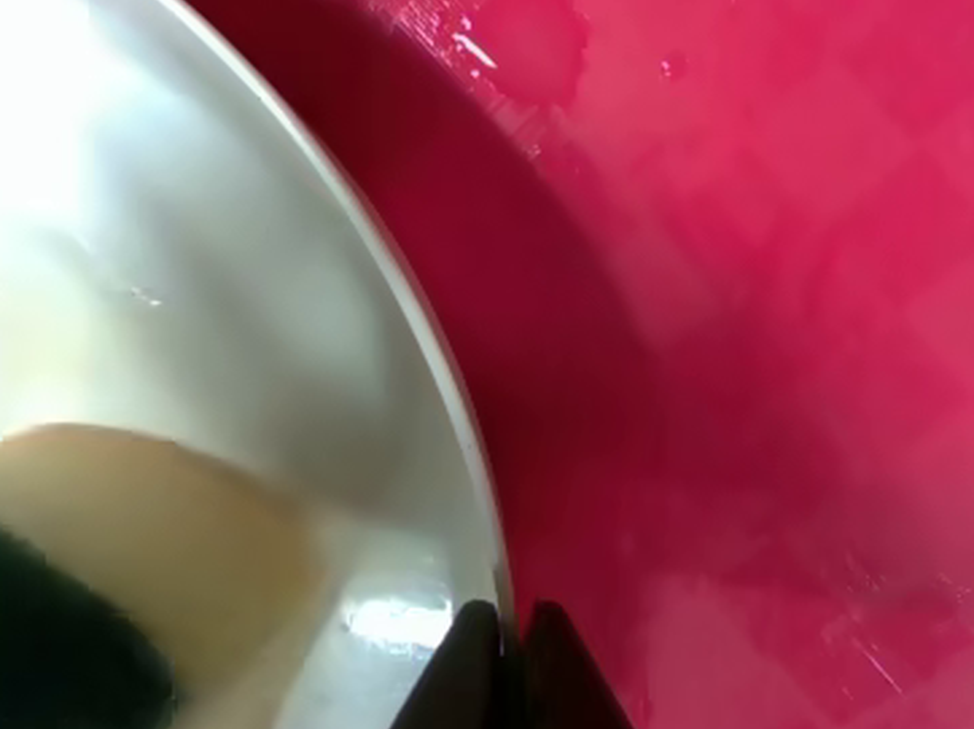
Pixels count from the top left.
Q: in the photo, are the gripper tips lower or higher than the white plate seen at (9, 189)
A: lower
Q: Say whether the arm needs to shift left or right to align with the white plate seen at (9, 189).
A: left
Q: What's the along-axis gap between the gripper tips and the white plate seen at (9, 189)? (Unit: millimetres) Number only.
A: 44
